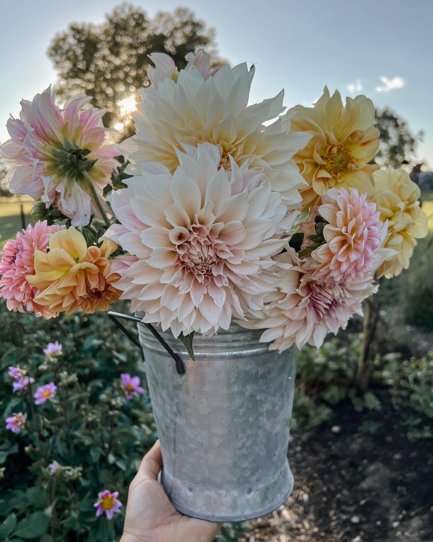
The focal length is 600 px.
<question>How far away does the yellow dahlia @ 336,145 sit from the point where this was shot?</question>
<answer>0.686 m</answer>
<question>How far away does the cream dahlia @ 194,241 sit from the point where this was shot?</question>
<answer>0.600 m</answer>
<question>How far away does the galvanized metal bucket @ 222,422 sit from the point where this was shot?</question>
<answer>0.773 m</answer>
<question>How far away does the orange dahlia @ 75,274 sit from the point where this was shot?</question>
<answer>0.618 m</answer>
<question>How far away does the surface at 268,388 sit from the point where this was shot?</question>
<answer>0.788 m</answer>
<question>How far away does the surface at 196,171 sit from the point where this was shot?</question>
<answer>0.594 m</answer>
